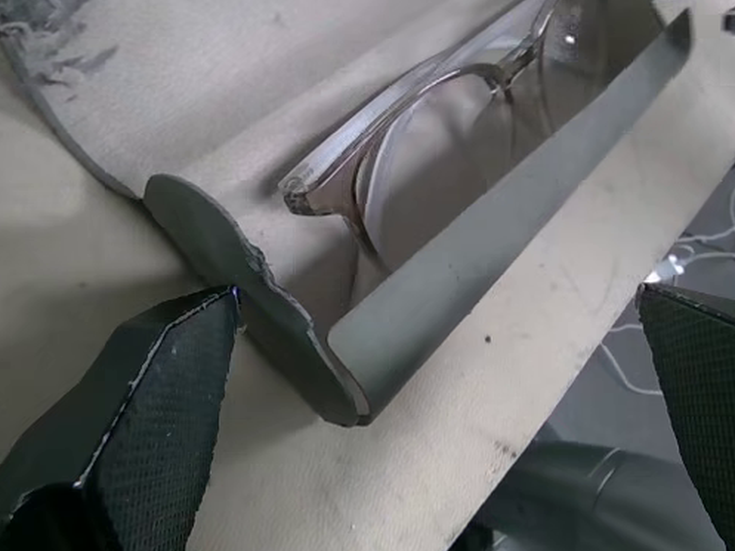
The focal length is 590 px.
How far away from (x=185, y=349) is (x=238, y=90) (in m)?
0.080

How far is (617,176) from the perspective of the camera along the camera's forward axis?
0.643ft

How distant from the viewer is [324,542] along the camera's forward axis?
0.347ft

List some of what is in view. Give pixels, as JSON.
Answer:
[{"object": "clear-framed glasses", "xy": [434, 118]}]

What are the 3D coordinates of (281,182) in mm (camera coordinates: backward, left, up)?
(-133, 19, 21)

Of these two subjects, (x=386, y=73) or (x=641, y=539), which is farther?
(x=641, y=539)

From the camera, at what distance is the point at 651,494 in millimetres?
414

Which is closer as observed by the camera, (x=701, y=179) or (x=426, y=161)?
(x=426, y=161)

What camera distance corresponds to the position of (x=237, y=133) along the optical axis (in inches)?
5.23

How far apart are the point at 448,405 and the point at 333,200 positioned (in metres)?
0.054

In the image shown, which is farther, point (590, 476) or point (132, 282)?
point (590, 476)

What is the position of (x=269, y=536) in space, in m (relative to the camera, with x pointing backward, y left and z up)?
(-0.102, 0.017, -0.045)

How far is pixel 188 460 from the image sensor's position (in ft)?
0.262

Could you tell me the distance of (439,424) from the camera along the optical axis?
126mm

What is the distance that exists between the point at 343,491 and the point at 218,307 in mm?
45

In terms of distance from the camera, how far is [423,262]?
0.107 meters

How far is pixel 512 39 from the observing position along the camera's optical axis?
186 mm

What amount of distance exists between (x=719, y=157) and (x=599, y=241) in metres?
0.103
